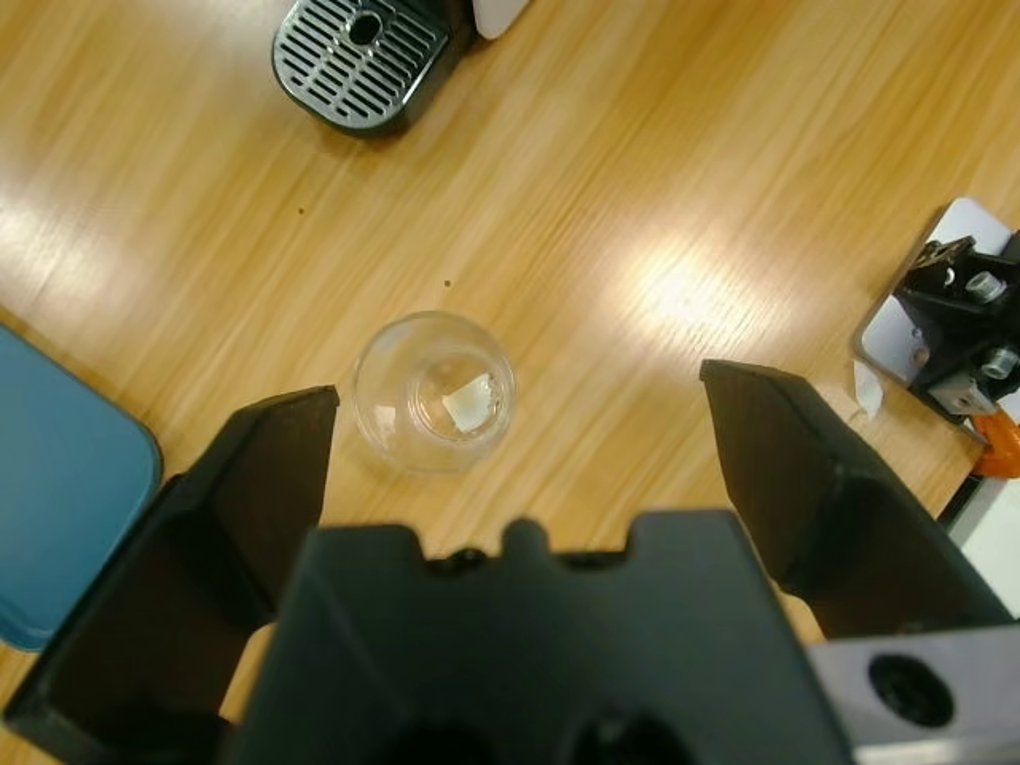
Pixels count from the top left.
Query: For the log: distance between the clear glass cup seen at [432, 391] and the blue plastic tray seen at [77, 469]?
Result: My estimate is 9.1in.
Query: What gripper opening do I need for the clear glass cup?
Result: My estimate is 3.9in.
